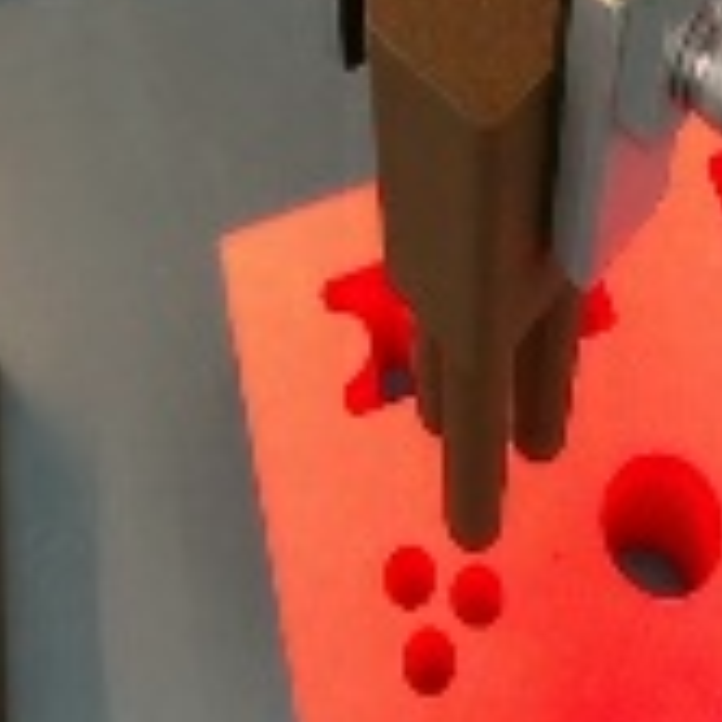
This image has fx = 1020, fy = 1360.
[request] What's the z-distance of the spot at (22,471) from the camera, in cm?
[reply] That's 38.1 centimetres.
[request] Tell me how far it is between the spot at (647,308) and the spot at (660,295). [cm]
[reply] 0.6 centimetres or so.
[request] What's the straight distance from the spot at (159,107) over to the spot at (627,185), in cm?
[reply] 35.0 centimetres or so.
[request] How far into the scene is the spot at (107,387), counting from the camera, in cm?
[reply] Close to 39.3 centimetres.
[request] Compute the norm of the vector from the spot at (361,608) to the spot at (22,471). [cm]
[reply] Estimated: 15.5 centimetres.
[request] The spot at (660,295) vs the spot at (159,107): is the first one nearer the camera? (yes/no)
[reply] Yes
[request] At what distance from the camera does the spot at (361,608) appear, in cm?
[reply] About 29.1 centimetres from the camera.
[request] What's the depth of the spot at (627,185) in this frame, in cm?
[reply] 12.8 centimetres from the camera.
